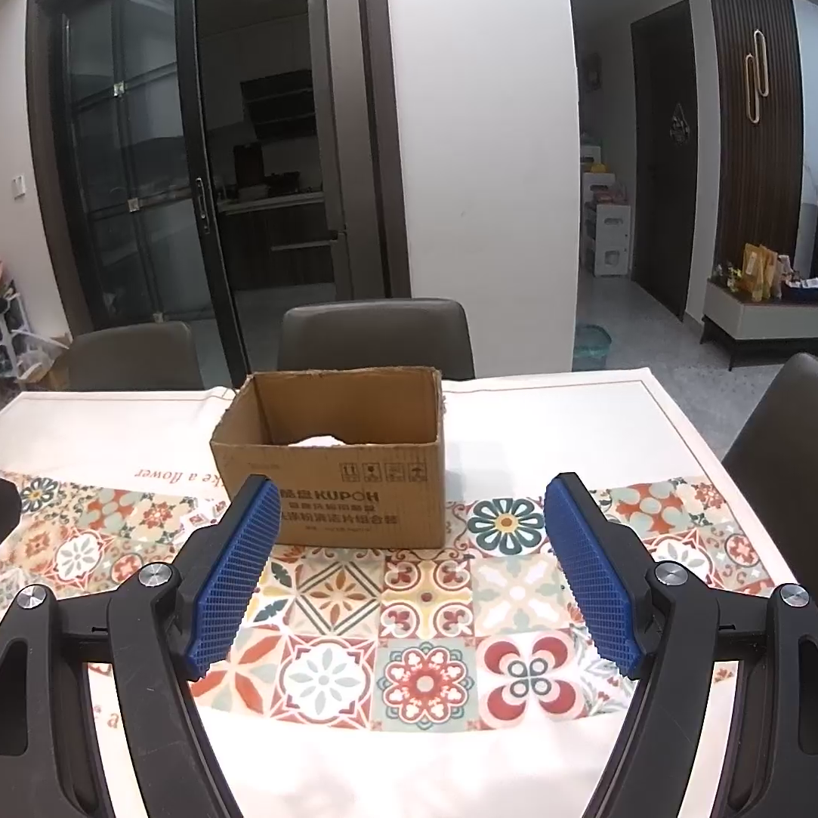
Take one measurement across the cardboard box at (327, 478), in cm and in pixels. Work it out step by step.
Real size ≈ 20.7 cm
Edges: (327, 370), (327, 547)
Apparent size = 547 - 370 = 177 px
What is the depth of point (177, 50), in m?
1.30
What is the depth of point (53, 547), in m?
0.46
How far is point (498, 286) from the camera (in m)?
1.59
